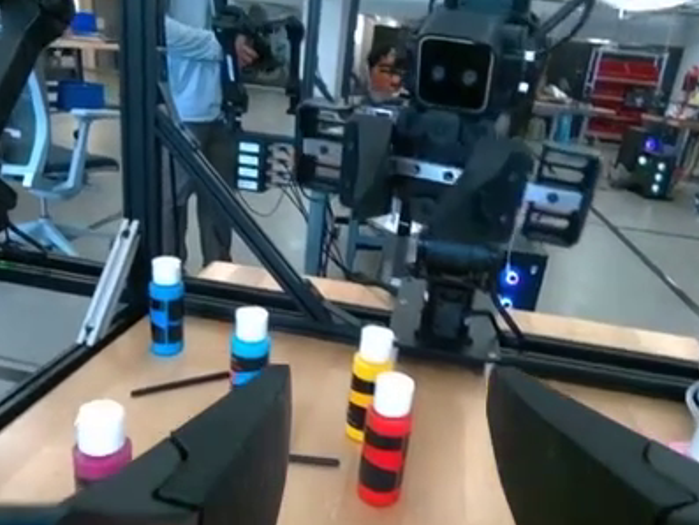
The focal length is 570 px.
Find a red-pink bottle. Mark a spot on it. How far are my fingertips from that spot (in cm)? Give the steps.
Where the fingertips would meet: at (397, 390), depth ≈ 10.9 cm
Red-pink bottle: at (101, 455), depth ≈ 33.1 cm
Forward = object depth − fingertip depth = 33.1 − 10.9 = 22.2 cm
Right of the fingertips ≈ -15.1 cm
Down from the fingertips ≈ 7.6 cm
Straight-line distance = √(forward² + right² + down²) = √(22.2² + (-15.1)² + 7.6²) = 27.9 cm
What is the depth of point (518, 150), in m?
0.308
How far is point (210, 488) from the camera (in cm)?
6.2
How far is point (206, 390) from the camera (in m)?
0.546
